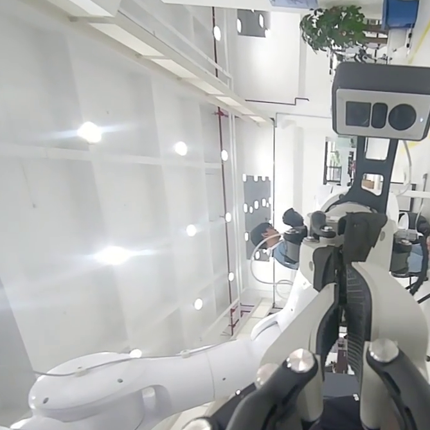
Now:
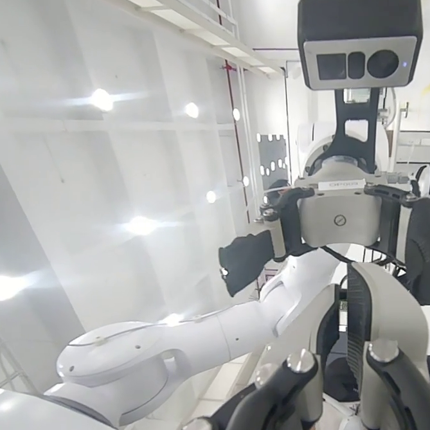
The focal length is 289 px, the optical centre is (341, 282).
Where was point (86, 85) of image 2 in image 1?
[76, 119]
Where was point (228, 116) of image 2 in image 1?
[216, 156]
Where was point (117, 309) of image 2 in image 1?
[73, 343]
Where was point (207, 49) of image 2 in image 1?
[202, 97]
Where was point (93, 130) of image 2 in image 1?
[76, 159]
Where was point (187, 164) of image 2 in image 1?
[170, 198]
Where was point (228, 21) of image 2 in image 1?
[224, 75]
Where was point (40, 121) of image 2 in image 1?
[21, 146]
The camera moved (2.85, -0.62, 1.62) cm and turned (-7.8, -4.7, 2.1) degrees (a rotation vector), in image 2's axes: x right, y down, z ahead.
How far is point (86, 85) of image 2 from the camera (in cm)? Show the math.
Same point in image 1: (76, 119)
Lens distortion: small
Without the rotation = (76, 119) rotated by (7.8, 4.7, -2.1) degrees = (90, 87)
Shift in x = 90 - 86 = 4 px, too small to triangulate
Depth by eye ≈ 359.4 cm
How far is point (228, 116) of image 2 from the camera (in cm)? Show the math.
Same point in image 1: (216, 156)
Lens distortion: small
Without the rotation = (216, 156) rotated by (7.8, 4.7, -2.1) degrees = (230, 116)
Shift in x = 230 - 228 = 2 px, too small to triangulate
Depth by eye ≈ 596.6 cm
